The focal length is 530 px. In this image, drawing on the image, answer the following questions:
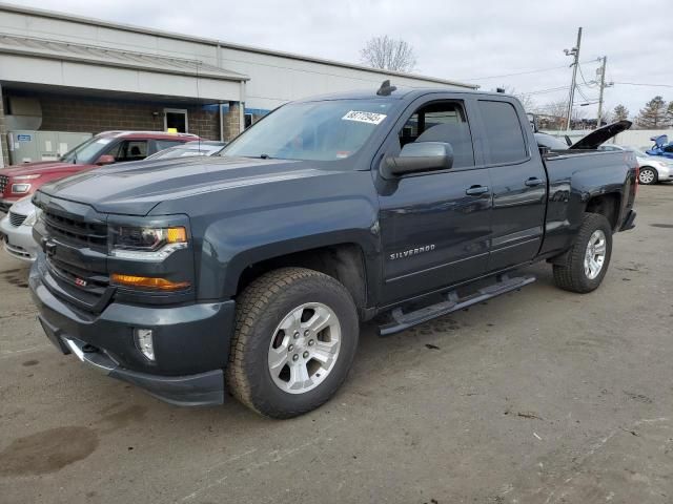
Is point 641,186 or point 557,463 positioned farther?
point 641,186

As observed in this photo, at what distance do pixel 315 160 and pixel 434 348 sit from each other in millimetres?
1774

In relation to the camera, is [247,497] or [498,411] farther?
[498,411]

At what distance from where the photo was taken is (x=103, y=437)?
290cm

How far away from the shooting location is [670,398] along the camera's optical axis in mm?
3361

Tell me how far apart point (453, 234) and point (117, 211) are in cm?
225

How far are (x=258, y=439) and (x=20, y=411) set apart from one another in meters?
1.48

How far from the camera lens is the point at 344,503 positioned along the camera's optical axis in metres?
2.38

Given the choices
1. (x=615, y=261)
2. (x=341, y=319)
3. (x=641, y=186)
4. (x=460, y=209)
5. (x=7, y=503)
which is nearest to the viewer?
(x=7, y=503)

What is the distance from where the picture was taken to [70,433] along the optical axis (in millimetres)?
2934

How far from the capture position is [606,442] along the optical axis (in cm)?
286

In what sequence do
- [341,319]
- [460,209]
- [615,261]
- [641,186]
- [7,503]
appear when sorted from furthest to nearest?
[641,186], [615,261], [460,209], [341,319], [7,503]

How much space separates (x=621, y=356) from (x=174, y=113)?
17514 mm

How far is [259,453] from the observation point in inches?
109

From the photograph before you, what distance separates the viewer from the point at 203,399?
267cm

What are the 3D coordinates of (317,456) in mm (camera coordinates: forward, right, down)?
(2738, -101, 1058)

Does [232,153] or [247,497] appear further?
[232,153]

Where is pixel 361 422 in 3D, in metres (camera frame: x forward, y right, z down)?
(3.05, 0.14, 0.98)

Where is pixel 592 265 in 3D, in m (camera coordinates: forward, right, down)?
(5.66, 2.74, 0.14)

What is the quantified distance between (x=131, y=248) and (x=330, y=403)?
154cm

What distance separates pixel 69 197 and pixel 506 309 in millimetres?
3949

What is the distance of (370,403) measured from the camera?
3271 mm

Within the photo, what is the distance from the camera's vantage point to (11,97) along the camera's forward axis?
1489 cm
